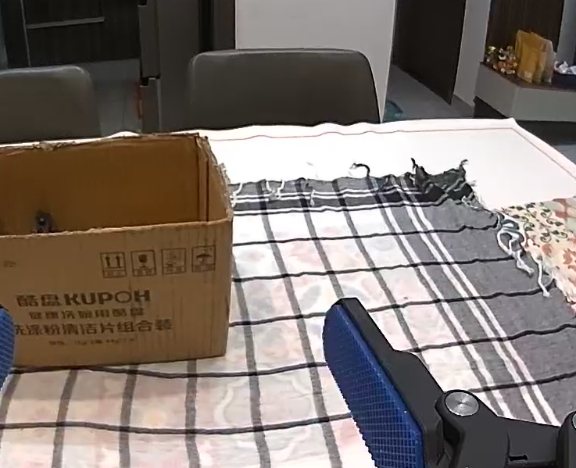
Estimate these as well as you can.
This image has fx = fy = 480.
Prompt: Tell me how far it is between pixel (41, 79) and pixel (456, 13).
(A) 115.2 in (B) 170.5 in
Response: (A)

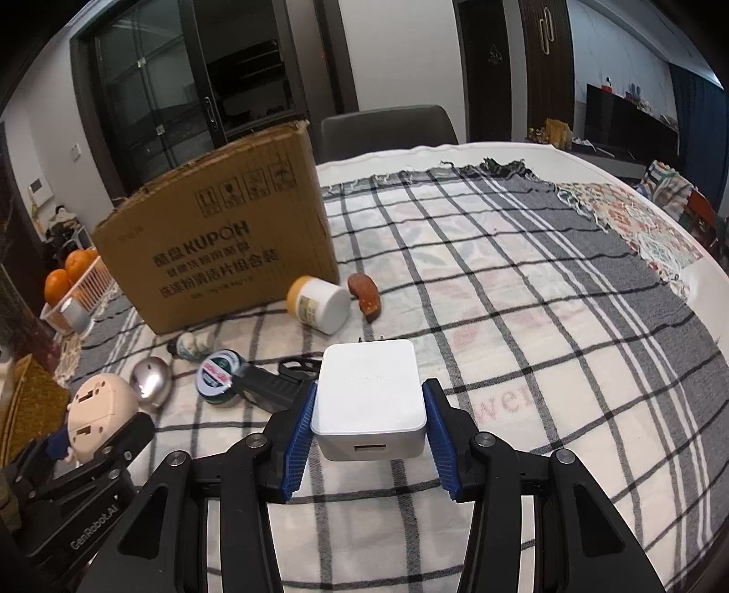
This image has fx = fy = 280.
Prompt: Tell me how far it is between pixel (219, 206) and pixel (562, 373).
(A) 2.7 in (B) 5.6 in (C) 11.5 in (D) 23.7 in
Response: (C)

